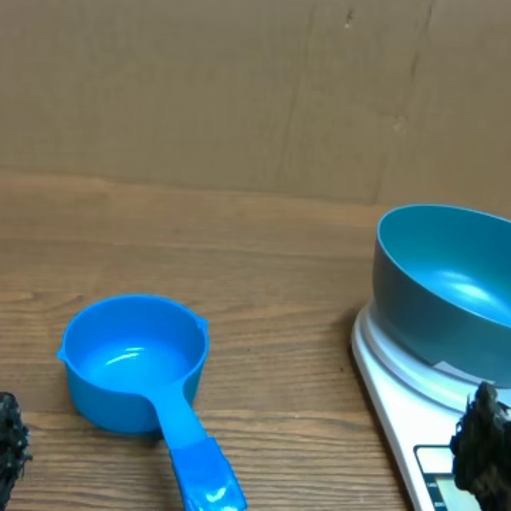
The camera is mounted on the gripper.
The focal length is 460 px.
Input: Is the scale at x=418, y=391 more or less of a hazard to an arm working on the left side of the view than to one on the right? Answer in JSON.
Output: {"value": "less"}
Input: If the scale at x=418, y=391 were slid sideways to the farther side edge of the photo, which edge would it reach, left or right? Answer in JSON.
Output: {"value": "left"}
